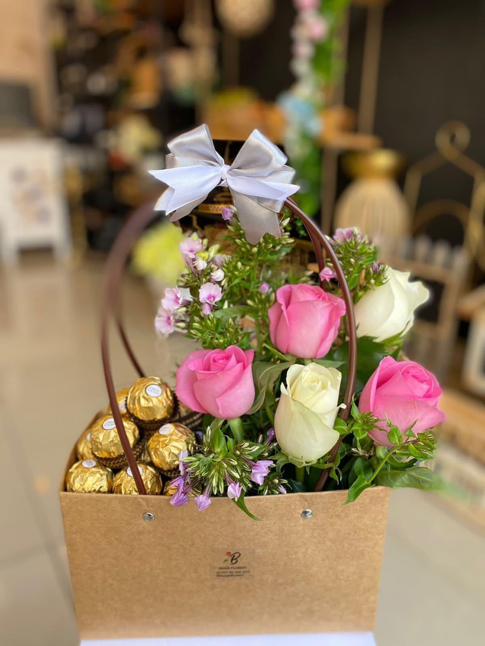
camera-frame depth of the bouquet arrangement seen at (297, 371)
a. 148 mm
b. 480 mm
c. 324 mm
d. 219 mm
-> b
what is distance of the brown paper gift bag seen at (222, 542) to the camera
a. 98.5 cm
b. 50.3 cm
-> b
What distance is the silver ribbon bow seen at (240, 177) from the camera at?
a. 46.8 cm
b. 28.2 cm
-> a
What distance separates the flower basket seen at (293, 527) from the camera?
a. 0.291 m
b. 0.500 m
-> b
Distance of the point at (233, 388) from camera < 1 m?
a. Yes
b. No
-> a
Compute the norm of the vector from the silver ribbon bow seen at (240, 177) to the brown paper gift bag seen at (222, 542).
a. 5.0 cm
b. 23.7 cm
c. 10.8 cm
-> b
